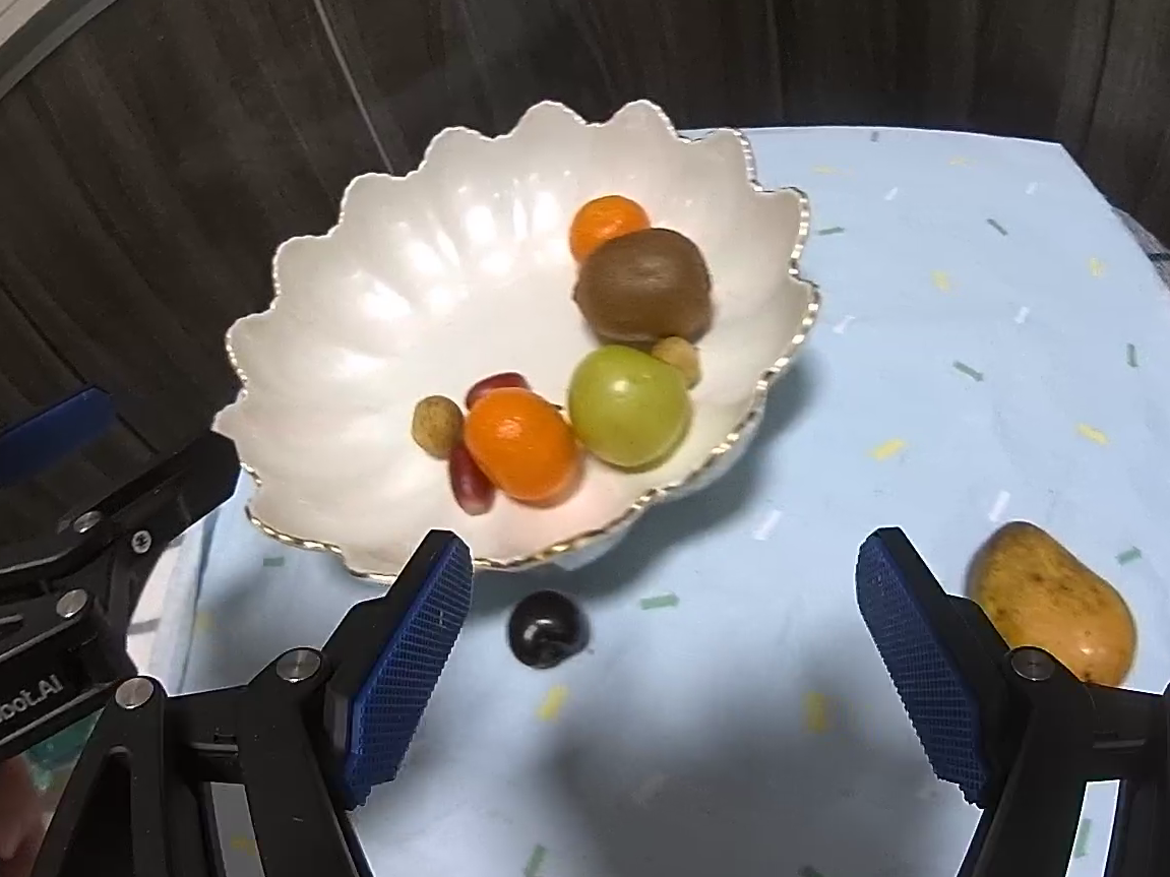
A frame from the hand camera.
Jaw opening for the orange at (514, 432)? Write numbers in words.

Four centimetres

Which would the camera see as farther away: the scalloped white bowl or the kiwi at (644, 286)?

The scalloped white bowl

From where this photo was taken, how far away is the orange at (514, 432)? Write numbers in words.

Twenty-three centimetres

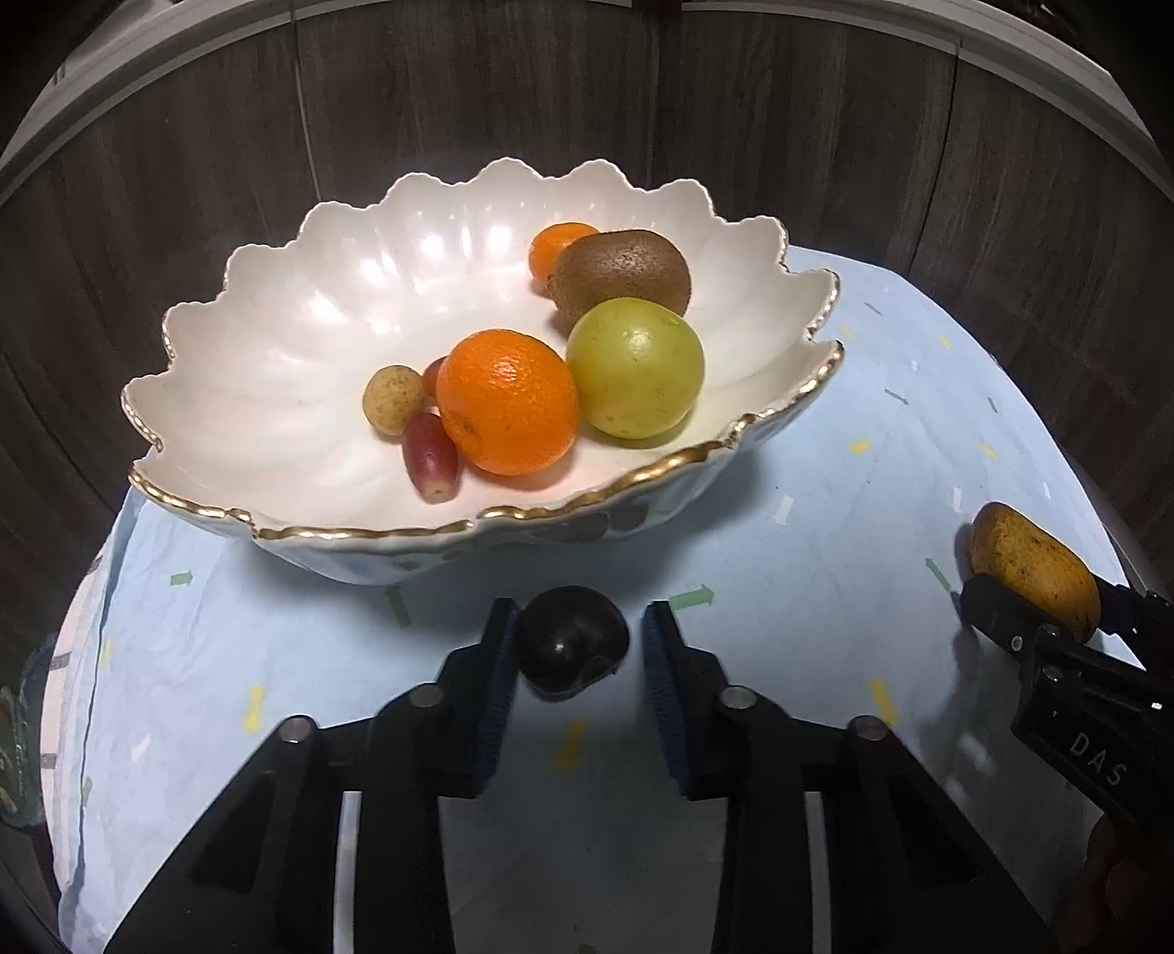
Jaw opening for the tangerine at (507, 395)? Write numbers in words.

Four centimetres

Which would the camera see as farther away: the tangerine at (507, 395) or the light blue speckled cloth?

The light blue speckled cloth

From where this photo was taken, how far away is the white scalloped bowl? Write numbers in words.

Fourteen centimetres

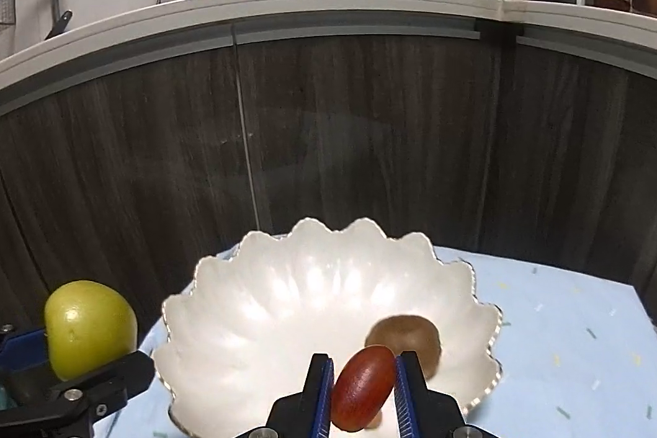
From where this photo was taken, how far away is the red oblong fruit at (365, 383)? Write numbers in words.

Eleven centimetres

